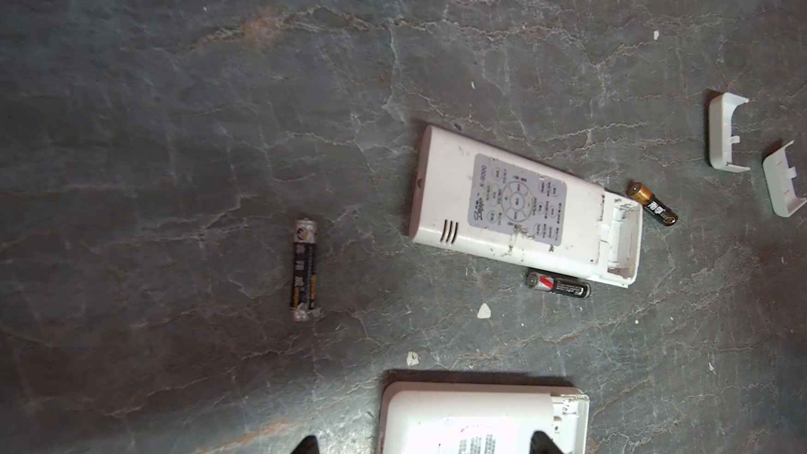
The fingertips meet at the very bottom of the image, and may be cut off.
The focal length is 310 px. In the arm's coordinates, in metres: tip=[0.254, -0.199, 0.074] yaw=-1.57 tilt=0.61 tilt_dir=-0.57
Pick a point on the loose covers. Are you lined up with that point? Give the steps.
Loose covers: at (728, 133)
Going straight down, the gripper lands at: (374, 386)
Gap right in the image ≈ 0.292 m
Gap up in the image ≈ 0.164 m
Image right, in the arm's axes = (cos(yaw), sin(yaw)) = (cos(-1.57), sin(-1.57)) = (0.001, -1.000)
Image up, in the arm's axes = (-sin(yaw), cos(yaw)) = (1.000, 0.001)
Move = gap right × image right + gap up × image up = 0.292 × (0.001, -1.000) + 0.164 × (1.000, 0.001) = (0.164, -0.292) m
Goal = tip + move = (0.254, -0.199) + (0.164, -0.292) = (0.418, -0.491) m
Length of the move = √(0.164² + (-0.292)²) = 0.335 m
Lined up (within 0.02 m)? 0.335 ≥ 0.02, so no
